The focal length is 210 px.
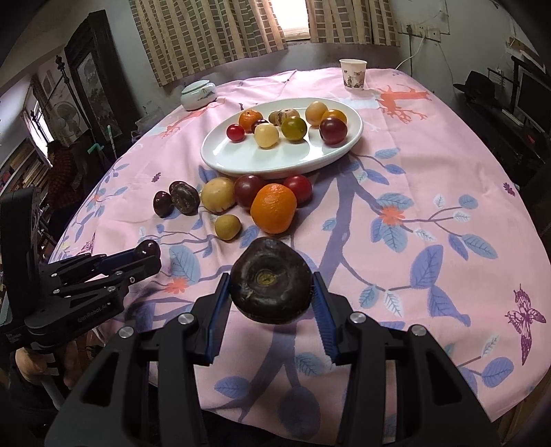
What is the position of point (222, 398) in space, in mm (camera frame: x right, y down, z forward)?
(-35, 120, 106)

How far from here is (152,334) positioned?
0.225 feet

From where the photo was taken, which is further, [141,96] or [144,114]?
[144,114]

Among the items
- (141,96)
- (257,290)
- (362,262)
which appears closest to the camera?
(257,290)

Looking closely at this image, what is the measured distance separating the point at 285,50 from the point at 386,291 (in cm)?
130.4

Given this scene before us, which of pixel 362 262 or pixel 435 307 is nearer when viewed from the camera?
pixel 435 307

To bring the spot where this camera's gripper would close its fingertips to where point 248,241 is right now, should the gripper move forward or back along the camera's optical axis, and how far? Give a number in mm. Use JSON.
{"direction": "forward", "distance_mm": 83}

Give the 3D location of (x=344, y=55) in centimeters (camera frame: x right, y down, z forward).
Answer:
(40.1, -94.4, 84.6)

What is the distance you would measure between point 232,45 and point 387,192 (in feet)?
3.754

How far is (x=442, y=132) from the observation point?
9.76 inches

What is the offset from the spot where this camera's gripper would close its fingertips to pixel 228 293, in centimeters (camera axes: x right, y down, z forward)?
(-2.5, 0.0, -2.2)

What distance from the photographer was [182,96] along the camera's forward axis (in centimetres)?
59.9

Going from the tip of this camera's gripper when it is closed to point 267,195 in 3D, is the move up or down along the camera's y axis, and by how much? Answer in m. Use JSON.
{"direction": "up", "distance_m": 0.063}

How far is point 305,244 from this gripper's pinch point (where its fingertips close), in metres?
0.075

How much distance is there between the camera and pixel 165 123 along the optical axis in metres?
0.603

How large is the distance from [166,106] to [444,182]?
5.812 ft

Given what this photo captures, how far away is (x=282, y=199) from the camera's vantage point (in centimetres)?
18.7

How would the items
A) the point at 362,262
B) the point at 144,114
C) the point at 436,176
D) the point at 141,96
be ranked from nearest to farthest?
the point at 362,262 → the point at 436,176 → the point at 141,96 → the point at 144,114

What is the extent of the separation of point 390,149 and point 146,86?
1.796 metres

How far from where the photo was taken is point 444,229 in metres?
0.157

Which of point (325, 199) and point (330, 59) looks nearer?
point (325, 199)

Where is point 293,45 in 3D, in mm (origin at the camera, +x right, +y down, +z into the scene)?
(115, -1017, 871)

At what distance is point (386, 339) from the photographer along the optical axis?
6.5 centimetres

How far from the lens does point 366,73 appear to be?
1.675ft

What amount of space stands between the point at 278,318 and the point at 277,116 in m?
0.314

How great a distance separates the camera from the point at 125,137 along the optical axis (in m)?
1.337

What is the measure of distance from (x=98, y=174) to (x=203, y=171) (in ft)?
6.449
